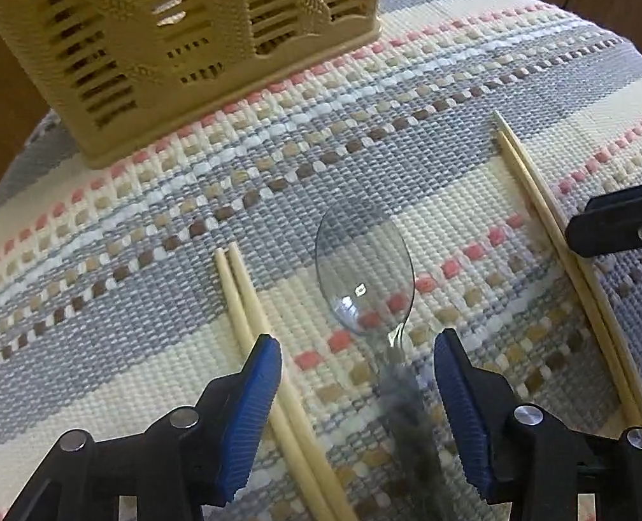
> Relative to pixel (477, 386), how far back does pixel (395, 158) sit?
0.094 m.
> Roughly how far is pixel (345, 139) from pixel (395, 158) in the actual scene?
0.027 m.
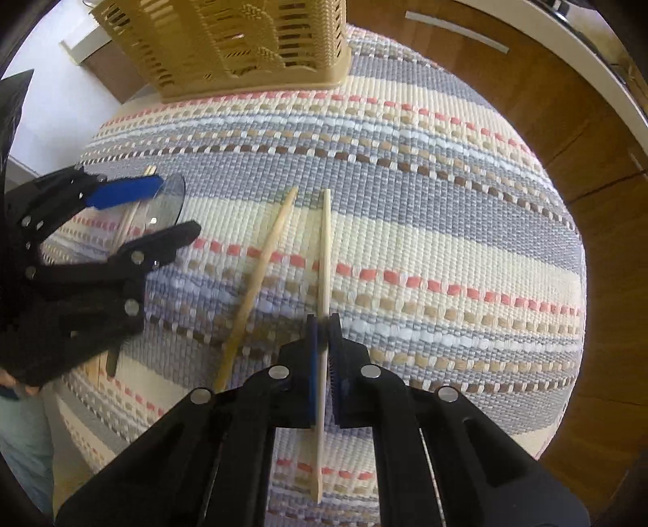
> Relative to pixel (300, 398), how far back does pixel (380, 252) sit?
0.074 m.
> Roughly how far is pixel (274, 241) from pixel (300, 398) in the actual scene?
0.101 m.
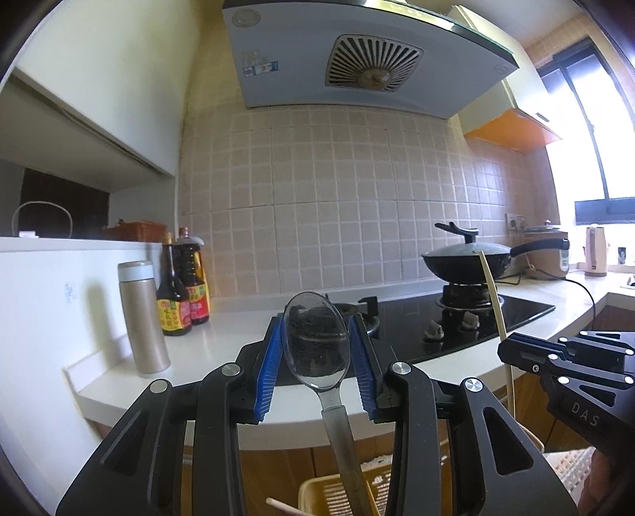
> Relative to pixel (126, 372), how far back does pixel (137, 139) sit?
0.149 m.
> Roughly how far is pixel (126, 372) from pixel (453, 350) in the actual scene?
0.594 m.
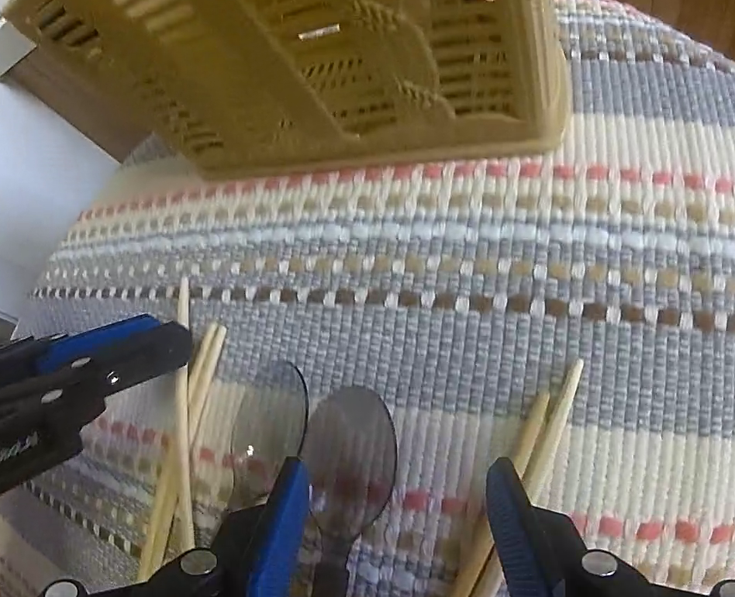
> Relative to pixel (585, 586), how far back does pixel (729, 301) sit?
0.069 m.
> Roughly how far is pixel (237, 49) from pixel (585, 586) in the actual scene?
0.187 m.
